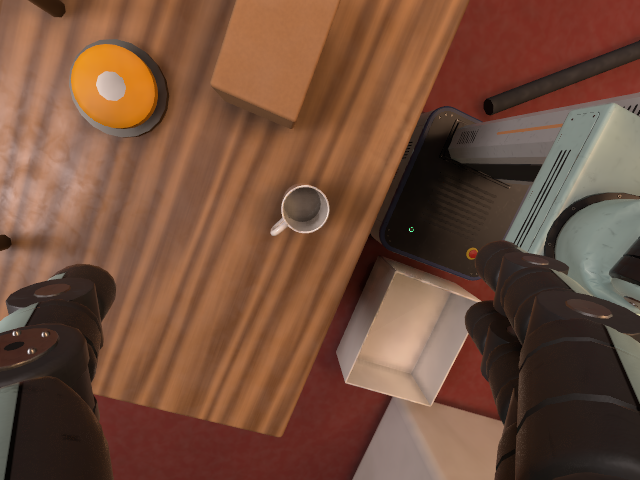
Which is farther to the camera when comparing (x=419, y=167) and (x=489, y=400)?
(x=489, y=400)

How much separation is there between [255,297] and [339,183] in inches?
11.04

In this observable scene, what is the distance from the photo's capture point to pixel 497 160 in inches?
37.32

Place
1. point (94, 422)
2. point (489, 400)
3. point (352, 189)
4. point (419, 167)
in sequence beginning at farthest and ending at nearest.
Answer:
1. point (489, 400)
2. point (419, 167)
3. point (352, 189)
4. point (94, 422)

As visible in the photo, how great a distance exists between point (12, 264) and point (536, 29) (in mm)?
1872

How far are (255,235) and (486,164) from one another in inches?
31.12

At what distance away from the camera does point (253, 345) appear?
692 mm

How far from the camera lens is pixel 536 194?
0.554 metres

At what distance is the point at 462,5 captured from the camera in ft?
1.938

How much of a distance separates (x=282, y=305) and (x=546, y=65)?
1.536m

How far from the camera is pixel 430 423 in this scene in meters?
1.507

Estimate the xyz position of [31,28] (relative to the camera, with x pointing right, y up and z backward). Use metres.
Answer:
(-0.453, 0.332, -0.523)

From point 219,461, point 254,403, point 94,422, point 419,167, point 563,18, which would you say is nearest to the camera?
point 94,422

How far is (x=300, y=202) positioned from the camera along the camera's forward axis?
630 millimetres

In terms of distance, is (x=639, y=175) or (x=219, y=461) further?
(x=219, y=461)

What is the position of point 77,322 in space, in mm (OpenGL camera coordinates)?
(-74, -25, -101)

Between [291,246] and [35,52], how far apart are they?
1.703 ft

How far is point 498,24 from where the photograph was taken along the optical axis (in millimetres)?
1348

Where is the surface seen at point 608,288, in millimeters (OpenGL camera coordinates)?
(364, -61, -420)

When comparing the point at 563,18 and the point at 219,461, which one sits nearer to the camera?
the point at 563,18

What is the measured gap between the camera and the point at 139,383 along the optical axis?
26.82 inches

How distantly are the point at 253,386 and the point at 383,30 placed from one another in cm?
73.8

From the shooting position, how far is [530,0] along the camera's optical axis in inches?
52.84
